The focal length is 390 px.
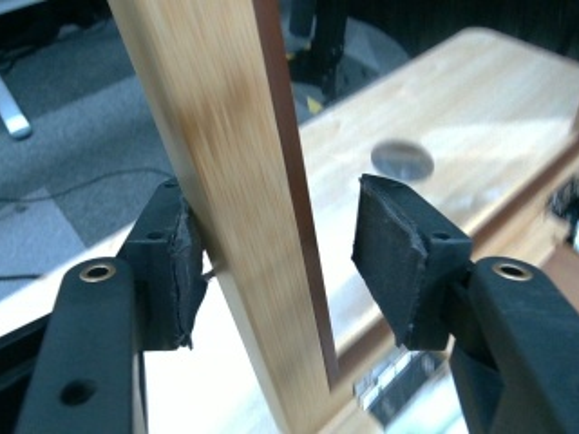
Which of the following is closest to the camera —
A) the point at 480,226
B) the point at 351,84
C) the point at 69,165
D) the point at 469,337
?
the point at 469,337

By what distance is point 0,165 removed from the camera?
120.1 centimetres

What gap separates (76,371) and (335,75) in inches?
59.07

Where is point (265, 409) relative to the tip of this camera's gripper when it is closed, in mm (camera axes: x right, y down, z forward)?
(-13, 99, 94)

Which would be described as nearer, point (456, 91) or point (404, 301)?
point (404, 301)

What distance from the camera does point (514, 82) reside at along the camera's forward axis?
410mm

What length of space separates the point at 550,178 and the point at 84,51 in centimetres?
191.2

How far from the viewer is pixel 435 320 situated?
0.283ft

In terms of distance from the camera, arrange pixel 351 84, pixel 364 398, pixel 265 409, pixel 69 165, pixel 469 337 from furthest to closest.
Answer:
pixel 351 84, pixel 69 165, pixel 265 409, pixel 364 398, pixel 469 337

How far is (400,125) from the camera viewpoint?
35.9cm

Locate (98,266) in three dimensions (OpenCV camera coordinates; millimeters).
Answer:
(-37, 10, 72)

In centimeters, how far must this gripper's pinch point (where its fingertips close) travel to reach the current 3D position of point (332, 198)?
19.4

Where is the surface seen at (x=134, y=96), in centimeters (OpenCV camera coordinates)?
(-59.4, -46.2, 145.4)

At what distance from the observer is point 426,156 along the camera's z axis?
0.336 m

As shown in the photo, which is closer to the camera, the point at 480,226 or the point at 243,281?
the point at 243,281

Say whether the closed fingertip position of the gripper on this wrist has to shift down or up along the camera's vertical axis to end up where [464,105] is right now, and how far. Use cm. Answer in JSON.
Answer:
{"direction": "up", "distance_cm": 10.6}

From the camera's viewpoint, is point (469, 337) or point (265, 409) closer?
point (469, 337)

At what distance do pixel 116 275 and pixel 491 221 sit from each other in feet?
0.535

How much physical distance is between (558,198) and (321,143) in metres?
0.179

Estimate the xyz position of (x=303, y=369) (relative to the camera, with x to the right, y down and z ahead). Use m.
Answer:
(0.004, 0.046, 0.118)

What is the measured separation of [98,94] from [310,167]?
1.431 meters

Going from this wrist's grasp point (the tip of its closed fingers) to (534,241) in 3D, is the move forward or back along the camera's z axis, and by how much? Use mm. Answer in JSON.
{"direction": "forward", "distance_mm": 79}

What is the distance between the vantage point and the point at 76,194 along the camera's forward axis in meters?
1.142

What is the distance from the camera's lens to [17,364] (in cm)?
6.3

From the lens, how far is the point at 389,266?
94 millimetres

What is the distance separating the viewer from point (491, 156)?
33.9 cm

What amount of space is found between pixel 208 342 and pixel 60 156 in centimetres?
127.1
